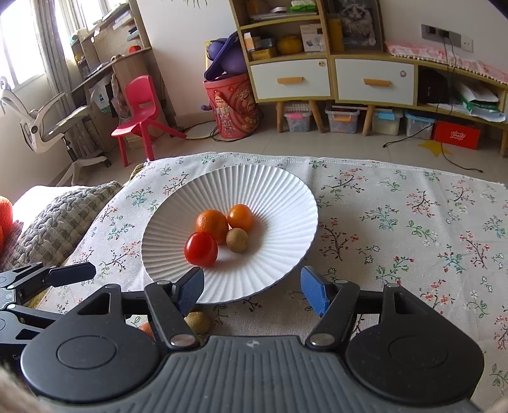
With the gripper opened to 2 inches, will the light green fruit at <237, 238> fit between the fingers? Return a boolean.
true
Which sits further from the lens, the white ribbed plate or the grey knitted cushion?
the grey knitted cushion
